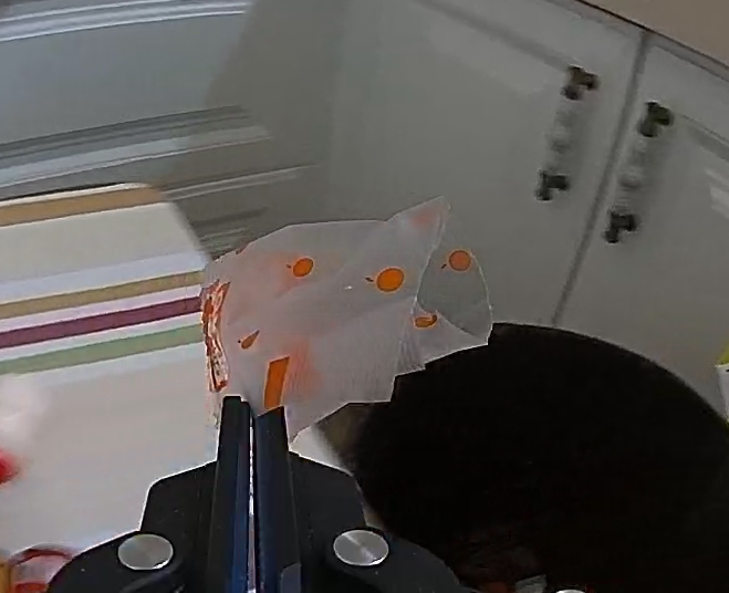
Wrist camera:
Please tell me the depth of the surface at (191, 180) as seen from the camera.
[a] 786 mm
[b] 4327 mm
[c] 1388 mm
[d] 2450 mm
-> a
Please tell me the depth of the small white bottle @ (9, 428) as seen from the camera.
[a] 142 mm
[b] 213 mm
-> b
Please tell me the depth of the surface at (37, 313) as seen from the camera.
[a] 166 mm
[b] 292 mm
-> b
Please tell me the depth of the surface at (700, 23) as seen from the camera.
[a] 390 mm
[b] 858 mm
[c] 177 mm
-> a
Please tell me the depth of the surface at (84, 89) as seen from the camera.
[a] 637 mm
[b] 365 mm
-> a
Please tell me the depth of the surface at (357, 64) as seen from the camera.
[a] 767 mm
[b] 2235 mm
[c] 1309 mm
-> a
